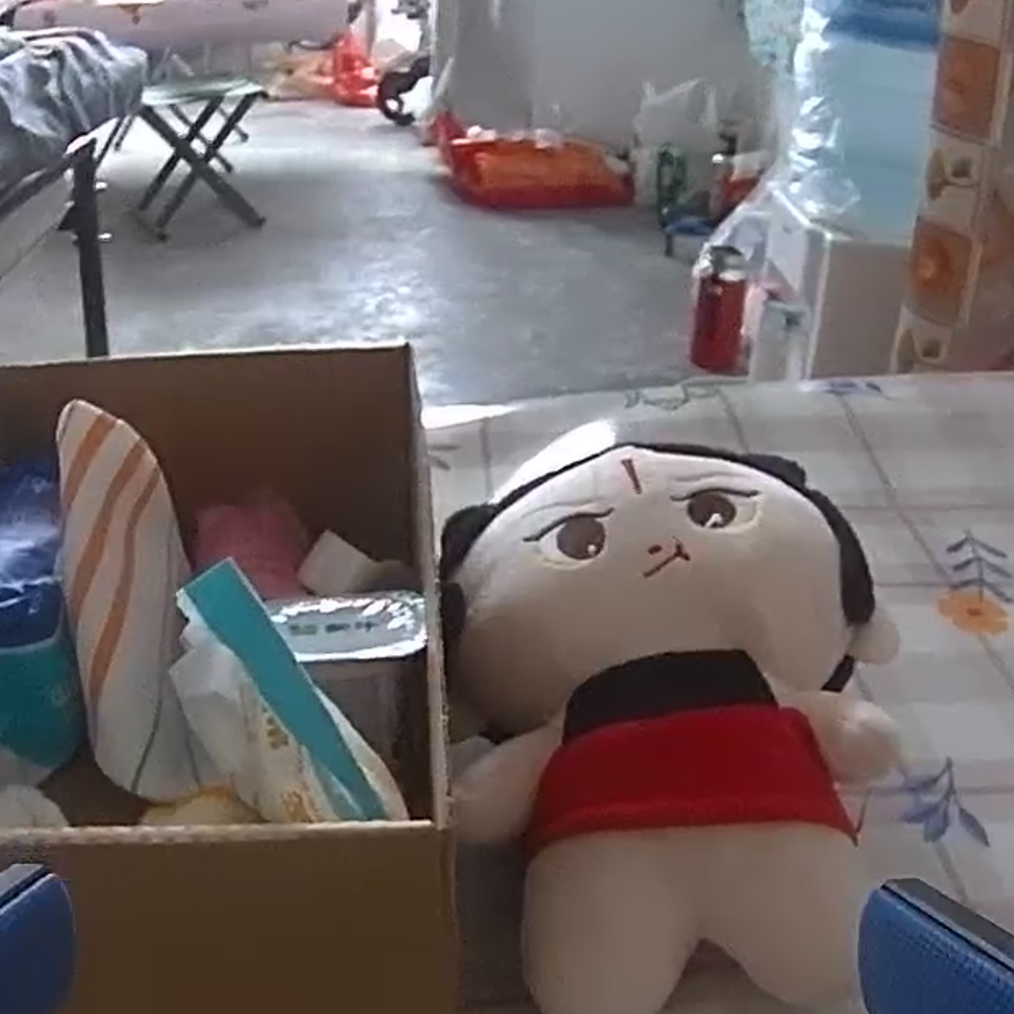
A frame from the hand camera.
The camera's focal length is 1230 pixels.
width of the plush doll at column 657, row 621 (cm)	11.6
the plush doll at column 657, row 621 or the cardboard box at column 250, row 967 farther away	plush doll
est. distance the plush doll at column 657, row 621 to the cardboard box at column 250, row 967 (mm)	157
